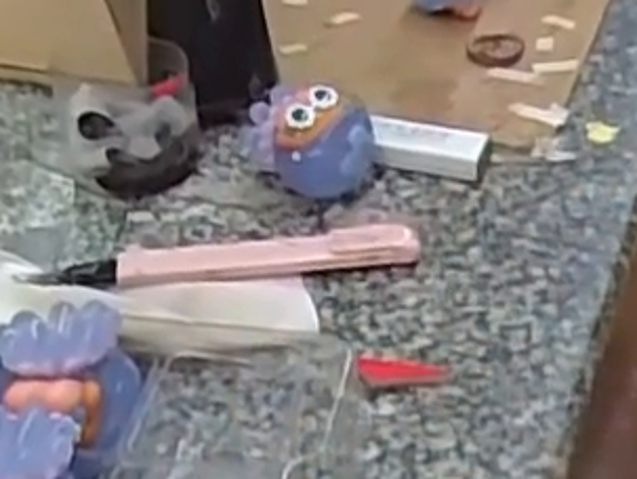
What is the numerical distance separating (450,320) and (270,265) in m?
0.073

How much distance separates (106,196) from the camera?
20.81 inches

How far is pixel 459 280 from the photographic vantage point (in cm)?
47.1

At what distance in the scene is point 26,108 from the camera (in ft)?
1.952

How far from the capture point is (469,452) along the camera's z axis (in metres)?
0.402

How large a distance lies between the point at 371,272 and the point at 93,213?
12.5 centimetres

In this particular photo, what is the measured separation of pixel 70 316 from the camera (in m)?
0.403

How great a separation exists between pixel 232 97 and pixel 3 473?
0.837 ft

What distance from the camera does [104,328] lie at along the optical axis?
1.291 ft

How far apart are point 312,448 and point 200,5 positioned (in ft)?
0.709

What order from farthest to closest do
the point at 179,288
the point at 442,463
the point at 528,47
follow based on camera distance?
the point at 528,47, the point at 179,288, the point at 442,463

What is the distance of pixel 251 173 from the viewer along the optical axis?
1.784 ft

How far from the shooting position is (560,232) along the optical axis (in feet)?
1.611

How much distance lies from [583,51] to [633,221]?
14.3 cm

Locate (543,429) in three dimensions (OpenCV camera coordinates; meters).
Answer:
(0.074, 0.063, 0.408)

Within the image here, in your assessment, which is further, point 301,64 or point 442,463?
point 301,64

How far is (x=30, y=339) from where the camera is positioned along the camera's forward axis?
0.397 meters

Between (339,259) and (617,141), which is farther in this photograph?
(617,141)

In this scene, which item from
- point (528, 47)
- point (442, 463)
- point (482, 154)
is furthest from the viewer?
point (528, 47)

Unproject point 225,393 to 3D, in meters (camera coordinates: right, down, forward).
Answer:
(-0.031, 0.053, 0.431)

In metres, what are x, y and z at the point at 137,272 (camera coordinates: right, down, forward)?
(-0.067, 0.012, 0.471)

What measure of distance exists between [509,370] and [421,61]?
20.3 cm

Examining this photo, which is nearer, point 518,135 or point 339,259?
point 339,259
